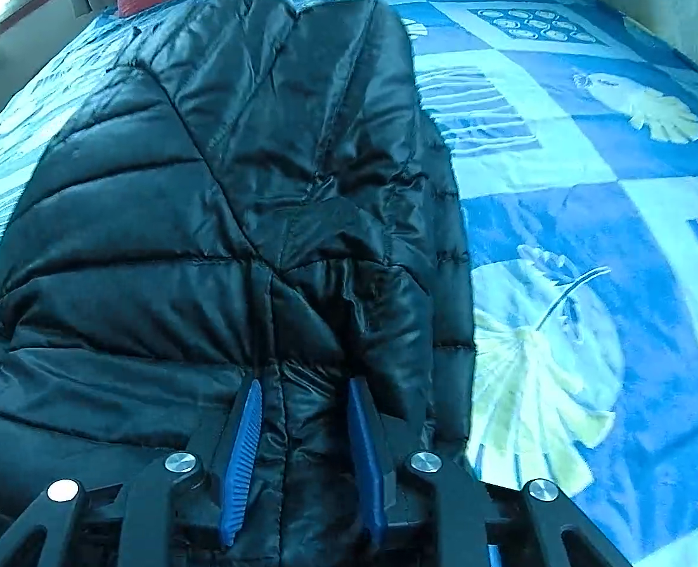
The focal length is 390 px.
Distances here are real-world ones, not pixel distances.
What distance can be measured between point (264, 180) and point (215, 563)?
0.138 m

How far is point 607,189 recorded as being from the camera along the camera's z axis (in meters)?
0.225

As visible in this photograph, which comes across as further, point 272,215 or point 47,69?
point 47,69

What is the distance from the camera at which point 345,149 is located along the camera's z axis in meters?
0.154

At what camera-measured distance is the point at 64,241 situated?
0.136 m

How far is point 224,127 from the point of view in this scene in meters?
0.154

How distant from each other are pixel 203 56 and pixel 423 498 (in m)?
0.214

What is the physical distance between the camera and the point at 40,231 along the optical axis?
0.140 meters

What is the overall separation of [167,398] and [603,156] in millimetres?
318

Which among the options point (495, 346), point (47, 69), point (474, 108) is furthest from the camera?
point (47, 69)

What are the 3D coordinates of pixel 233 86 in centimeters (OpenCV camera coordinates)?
(-5.2, -9.5, 16.3)

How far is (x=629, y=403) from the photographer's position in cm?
14.9

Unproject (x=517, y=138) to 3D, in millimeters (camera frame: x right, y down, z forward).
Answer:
(130, -109, 263)

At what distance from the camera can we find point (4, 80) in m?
1.334

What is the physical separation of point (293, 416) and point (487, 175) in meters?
0.203

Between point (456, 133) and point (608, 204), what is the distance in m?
0.124

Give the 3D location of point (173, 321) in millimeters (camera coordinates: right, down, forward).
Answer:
(-61, 13, 127)

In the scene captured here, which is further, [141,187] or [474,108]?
[474,108]

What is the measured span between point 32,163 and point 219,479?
0.548 m

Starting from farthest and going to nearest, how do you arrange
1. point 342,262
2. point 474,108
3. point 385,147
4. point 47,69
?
point 47,69
point 474,108
point 385,147
point 342,262

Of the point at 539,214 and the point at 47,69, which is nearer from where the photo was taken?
the point at 539,214

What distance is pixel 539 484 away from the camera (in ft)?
0.218

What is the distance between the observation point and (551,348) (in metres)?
0.173
